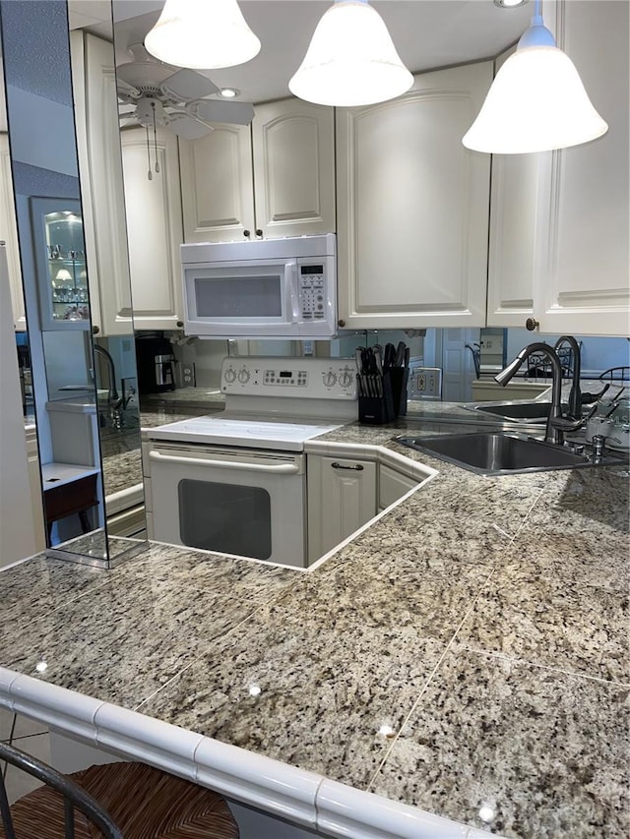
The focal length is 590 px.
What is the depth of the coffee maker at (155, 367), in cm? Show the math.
Opposite edges: (153, 332), (158, 393)
Physical size: about 36.8 cm
Size in the image = sqrt((158 - 153)^2 + (393 - 332)^2) = 61 px
Distance from the camera = focal length * physical size / size in the image = 590 * 36.8 / 61 = 355.9 cm
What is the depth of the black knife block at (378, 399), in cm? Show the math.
Opposite edges: (376, 373), (376, 425)
Physical size: about 23.9 cm
Size in the image = 425 - 373 = 52 px
Distance from the camera = focal length * physical size / size in the image = 590 * 23.9 / 52 = 271.2 cm
